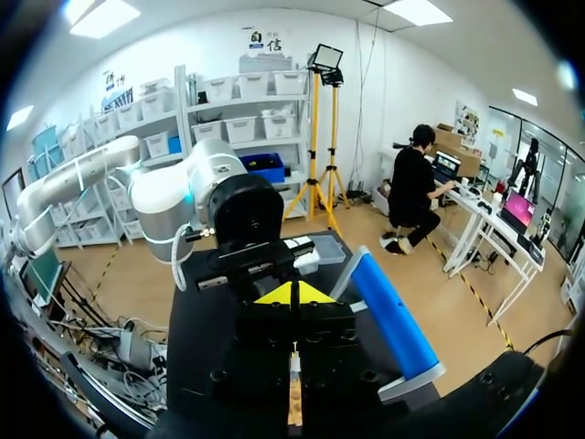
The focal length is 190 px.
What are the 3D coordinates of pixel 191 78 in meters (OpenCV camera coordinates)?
(-1.099, -1.423, 1.424)

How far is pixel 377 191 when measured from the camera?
2.439m

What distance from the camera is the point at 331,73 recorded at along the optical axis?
4.948 ft

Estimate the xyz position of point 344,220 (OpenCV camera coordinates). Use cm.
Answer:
(58.3, 8.2, 231.4)

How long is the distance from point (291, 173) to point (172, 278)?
1.630m

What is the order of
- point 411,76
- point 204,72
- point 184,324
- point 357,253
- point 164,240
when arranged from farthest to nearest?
point 411,76 → point 204,72 → point 184,324 → point 357,253 → point 164,240

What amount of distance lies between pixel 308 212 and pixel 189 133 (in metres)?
1.513

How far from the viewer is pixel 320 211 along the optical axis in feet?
7.953

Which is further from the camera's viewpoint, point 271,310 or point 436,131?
point 436,131

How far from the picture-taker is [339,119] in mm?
2202

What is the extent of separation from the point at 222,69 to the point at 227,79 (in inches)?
19.84

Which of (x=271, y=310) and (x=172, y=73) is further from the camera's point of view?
(x=172, y=73)

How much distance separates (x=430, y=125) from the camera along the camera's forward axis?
8.245 ft

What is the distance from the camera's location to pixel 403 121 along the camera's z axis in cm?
238.8

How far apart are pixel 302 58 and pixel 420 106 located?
2.047 m

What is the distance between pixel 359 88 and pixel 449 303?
2605 millimetres

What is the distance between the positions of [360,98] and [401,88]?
80.6cm

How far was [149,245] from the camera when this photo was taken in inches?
10.84

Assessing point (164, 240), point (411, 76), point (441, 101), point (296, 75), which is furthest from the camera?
point (441, 101)

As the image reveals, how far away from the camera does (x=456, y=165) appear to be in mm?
1390

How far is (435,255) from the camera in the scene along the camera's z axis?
166.0 cm

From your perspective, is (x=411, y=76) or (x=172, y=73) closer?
(x=172, y=73)

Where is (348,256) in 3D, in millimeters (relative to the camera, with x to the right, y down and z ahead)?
(202, 164, 715)
